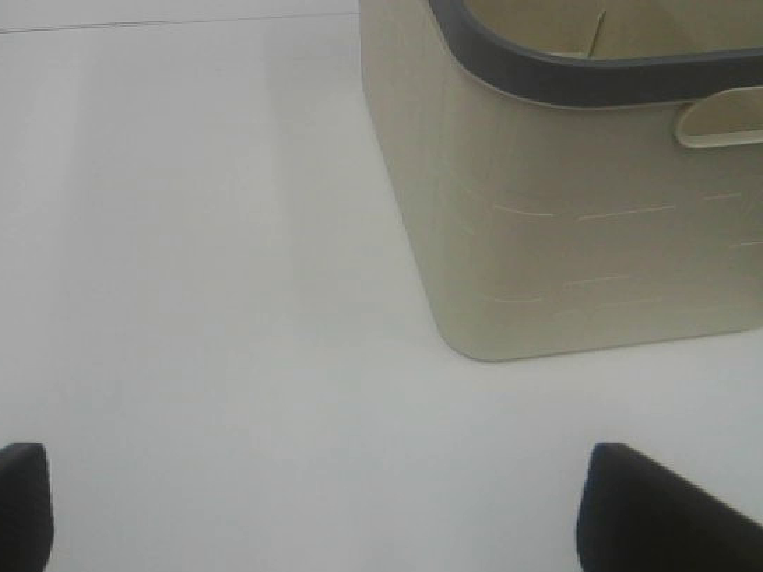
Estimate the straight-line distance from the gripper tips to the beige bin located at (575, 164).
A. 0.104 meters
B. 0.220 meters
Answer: B
